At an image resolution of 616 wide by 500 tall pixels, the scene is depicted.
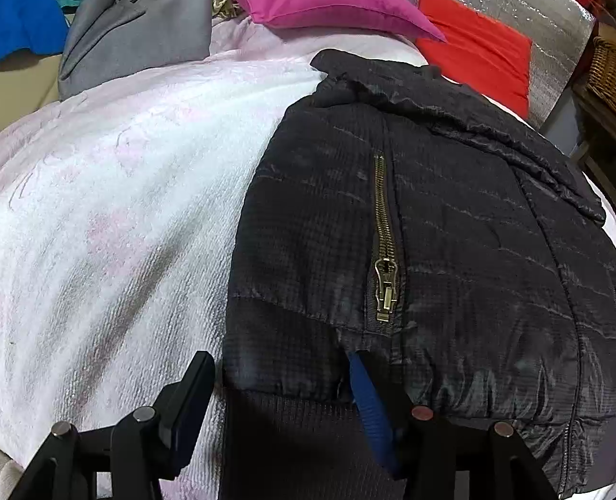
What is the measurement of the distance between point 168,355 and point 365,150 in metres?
0.194

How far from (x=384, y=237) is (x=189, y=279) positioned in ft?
0.367

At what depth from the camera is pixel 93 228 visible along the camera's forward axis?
0.154 m

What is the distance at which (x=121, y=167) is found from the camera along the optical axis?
0.627ft

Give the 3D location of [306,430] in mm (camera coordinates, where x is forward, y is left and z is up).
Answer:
(101, -1, -72)

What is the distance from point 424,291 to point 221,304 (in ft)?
0.350

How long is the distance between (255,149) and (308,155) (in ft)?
0.152

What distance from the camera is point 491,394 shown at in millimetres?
110

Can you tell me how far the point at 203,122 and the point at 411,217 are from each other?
0.193m

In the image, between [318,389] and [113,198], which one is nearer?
[318,389]

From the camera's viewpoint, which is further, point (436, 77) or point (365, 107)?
point (436, 77)

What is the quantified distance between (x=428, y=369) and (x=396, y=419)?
0.196 feet

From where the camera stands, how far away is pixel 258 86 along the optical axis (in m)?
0.298

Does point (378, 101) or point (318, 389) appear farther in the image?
point (378, 101)

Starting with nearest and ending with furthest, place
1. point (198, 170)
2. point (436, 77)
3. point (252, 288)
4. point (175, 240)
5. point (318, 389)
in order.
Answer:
point (318, 389)
point (252, 288)
point (175, 240)
point (198, 170)
point (436, 77)

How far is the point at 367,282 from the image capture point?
14.4 cm

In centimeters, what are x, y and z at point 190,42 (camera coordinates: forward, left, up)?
(36.2, 17.8, 34.9)

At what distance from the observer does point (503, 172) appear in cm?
25.8

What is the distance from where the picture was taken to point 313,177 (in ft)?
0.606

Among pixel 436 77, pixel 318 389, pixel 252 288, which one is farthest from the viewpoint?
pixel 436 77

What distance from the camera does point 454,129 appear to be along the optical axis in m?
0.268

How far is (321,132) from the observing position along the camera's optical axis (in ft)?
0.720

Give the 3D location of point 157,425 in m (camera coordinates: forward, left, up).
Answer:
(0.062, 0.041, -0.048)
